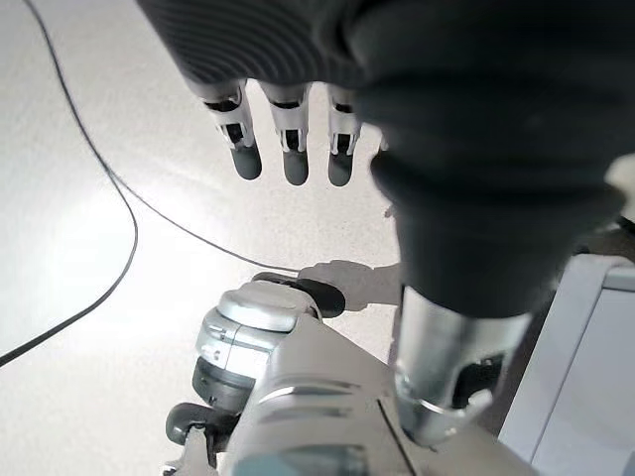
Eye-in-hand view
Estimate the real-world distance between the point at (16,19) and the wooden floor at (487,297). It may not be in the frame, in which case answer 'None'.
None
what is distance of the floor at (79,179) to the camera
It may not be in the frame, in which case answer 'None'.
59.5 cm
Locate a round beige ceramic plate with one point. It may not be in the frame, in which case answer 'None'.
None
